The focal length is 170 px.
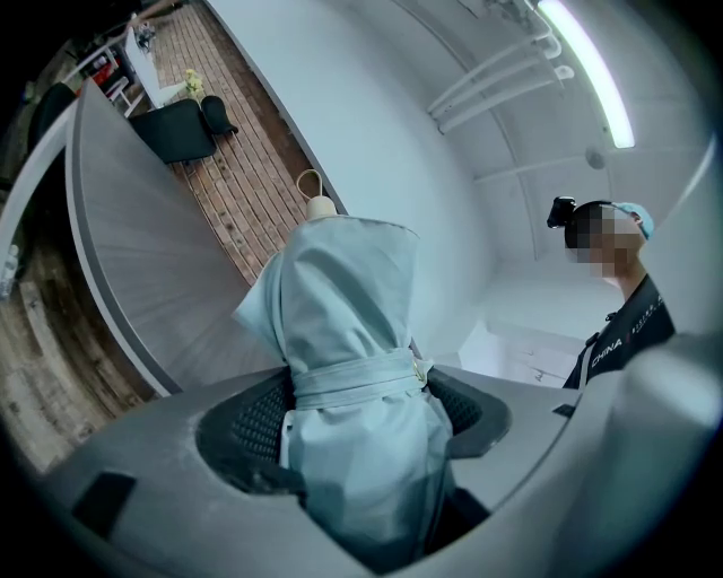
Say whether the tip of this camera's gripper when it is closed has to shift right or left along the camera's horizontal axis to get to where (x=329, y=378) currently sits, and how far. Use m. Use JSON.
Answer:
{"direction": "left", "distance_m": 0.021}

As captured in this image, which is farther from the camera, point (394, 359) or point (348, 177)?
point (348, 177)

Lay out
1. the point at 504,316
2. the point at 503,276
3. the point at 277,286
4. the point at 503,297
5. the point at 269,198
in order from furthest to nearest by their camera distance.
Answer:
the point at 503,276
the point at 503,297
the point at 504,316
the point at 269,198
the point at 277,286

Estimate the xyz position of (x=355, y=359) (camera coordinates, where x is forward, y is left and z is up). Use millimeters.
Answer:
(66, 3, -30)

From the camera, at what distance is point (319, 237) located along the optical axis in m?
0.077

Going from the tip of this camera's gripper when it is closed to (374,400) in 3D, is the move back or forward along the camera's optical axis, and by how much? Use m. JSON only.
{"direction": "back", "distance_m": 0.049}

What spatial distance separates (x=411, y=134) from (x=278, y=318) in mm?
1657

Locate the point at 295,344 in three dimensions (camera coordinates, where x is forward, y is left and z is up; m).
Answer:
(0.072, 0.030, -0.027)

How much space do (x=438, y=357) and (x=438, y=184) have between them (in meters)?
1.438

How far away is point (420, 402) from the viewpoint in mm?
63

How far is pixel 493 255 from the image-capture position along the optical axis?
177.0 centimetres

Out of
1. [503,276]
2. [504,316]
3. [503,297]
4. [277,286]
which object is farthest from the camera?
[503,276]

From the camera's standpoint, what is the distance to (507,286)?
59.80 inches

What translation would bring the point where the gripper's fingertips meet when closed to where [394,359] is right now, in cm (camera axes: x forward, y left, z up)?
(-4.1, -0.6, 2.2)

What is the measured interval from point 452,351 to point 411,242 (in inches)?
56.07

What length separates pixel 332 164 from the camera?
0.843 m

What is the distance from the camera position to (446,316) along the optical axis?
4.586ft

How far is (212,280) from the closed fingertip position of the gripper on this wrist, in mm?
580

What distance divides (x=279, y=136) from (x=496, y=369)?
11.350 feet

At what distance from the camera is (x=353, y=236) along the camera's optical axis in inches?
2.99

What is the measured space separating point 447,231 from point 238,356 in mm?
1550

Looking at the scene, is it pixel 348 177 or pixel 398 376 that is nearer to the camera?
pixel 398 376

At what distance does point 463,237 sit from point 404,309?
1.715 meters

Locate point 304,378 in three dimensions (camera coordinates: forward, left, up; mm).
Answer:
(66, 25, -40)

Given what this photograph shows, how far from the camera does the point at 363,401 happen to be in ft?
0.200

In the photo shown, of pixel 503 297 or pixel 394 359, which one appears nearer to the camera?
pixel 394 359

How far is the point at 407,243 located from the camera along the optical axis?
7.7cm
